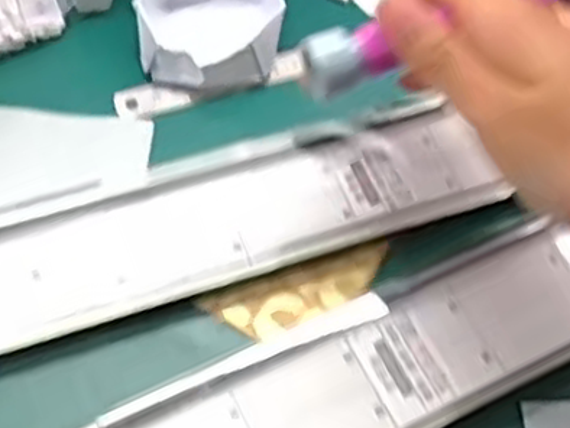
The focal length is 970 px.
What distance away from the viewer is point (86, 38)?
477mm

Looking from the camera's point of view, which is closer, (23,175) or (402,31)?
(402,31)

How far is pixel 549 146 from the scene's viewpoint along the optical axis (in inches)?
12.36

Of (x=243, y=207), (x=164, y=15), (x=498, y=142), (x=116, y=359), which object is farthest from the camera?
(x=164, y=15)

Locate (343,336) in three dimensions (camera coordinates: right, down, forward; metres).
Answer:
(0.023, 0.049, 0.393)

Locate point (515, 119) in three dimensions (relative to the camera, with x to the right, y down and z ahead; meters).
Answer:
(0.076, -0.031, 0.319)

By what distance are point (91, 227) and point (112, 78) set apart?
8.7cm

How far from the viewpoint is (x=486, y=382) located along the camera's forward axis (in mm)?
389

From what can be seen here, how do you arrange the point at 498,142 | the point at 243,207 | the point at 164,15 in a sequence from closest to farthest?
1. the point at 498,142
2. the point at 243,207
3. the point at 164,15

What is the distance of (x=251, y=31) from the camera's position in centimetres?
45.4

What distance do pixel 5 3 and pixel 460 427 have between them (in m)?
0.287

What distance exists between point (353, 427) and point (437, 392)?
3.7 centimetres

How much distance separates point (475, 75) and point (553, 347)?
0.129 metres

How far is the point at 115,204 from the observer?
0.423 meters

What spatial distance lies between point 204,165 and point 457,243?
4.63 inches

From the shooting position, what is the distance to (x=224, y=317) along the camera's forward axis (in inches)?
15.72

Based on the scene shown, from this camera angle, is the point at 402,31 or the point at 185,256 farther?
the point at 185,256

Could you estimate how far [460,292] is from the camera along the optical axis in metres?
0.405

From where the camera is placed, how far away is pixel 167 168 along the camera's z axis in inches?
17.20

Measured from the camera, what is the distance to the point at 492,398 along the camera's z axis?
0.387 meters

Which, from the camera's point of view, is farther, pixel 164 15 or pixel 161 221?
pixel 164 15

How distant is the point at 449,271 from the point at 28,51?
229 mm

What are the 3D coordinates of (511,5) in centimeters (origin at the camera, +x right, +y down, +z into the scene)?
(7.8, -7.2, 33.0)
